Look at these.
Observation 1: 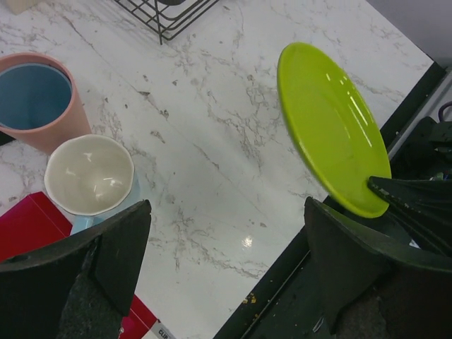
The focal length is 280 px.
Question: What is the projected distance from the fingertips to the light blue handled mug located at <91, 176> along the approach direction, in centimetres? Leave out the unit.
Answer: 14.3

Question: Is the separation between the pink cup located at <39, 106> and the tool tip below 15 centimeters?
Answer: no

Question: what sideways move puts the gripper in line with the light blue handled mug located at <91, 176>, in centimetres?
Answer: left 18.0

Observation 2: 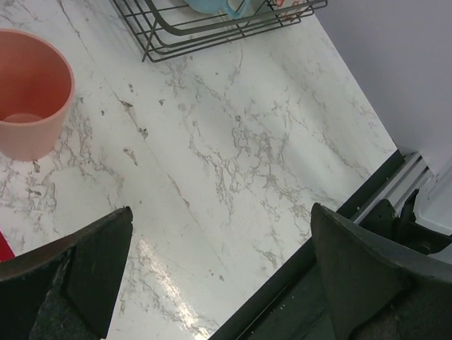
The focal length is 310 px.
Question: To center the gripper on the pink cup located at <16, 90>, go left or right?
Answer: left

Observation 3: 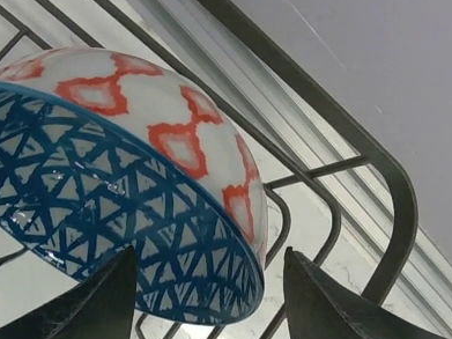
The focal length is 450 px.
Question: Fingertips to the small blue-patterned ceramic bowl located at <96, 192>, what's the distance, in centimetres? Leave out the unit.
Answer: 6.7

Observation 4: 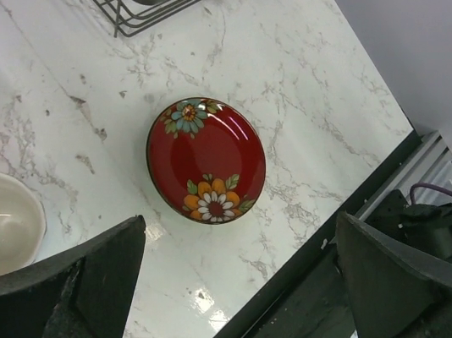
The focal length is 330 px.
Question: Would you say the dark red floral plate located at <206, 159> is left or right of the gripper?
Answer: left

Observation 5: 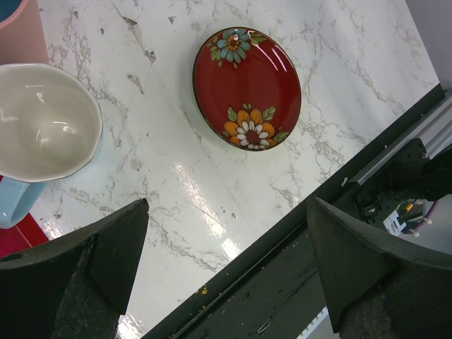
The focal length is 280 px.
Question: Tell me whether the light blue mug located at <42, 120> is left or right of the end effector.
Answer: left

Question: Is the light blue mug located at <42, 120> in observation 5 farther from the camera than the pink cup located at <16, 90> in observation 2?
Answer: no

